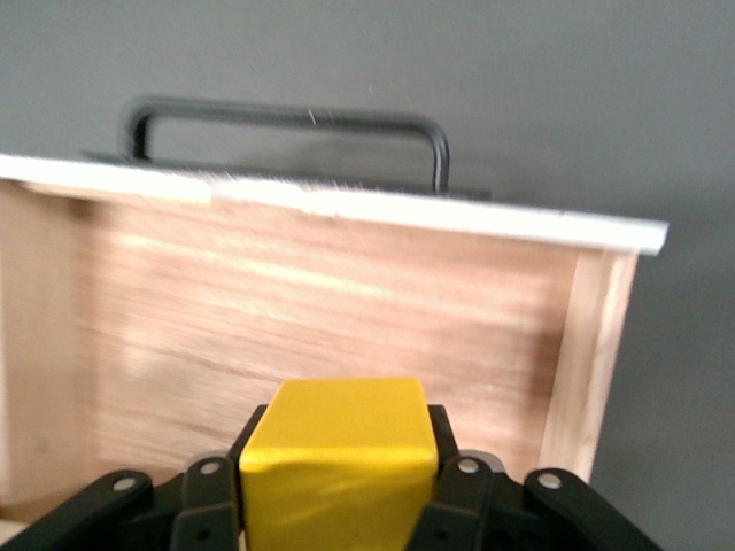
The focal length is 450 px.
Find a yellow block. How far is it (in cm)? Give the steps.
Pixel: (338, 459)
Edges: (239, 464), (436, 464)
Size in pixels = 436 − 239 = 197 px
True size ≈ 4.9 cm
Distance from the camera = focal length × true size ÷ size in pixels = 450 × 4.9 ÷ 197 = 11.2 cm
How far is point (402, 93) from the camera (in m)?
0.319
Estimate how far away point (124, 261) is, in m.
0.286
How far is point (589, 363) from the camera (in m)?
0.214
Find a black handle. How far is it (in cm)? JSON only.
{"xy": [133, 152], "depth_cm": 27.1}
